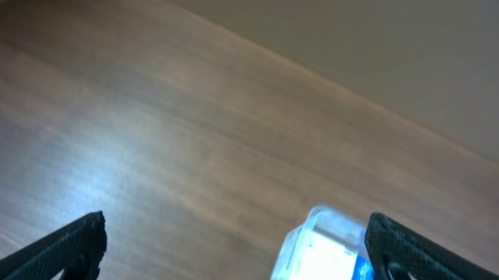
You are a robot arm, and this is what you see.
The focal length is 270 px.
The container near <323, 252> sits 30.2 cm from the gripper's fingertips.
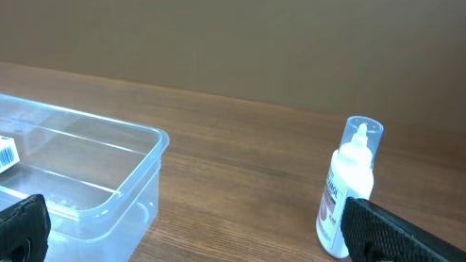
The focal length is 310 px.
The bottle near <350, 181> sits 21.8 cm from the gripper's fingertips.
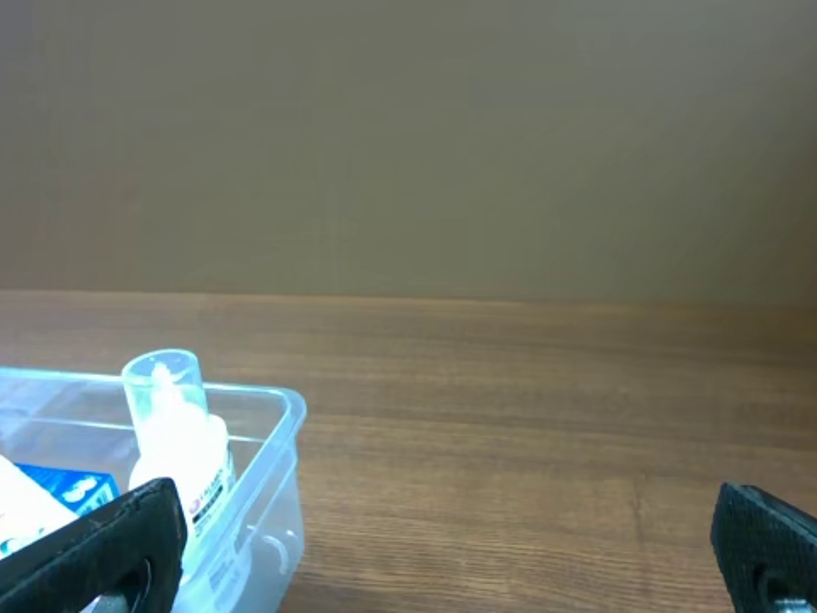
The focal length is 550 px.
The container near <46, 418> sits 35.1 cm from the gripper's fingertips.
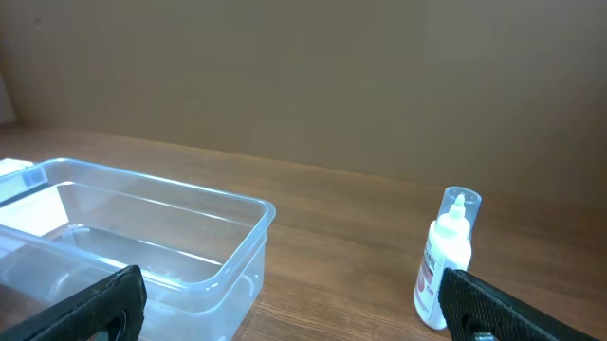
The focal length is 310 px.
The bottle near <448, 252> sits 21.7 cm from the gripper's fingertips.
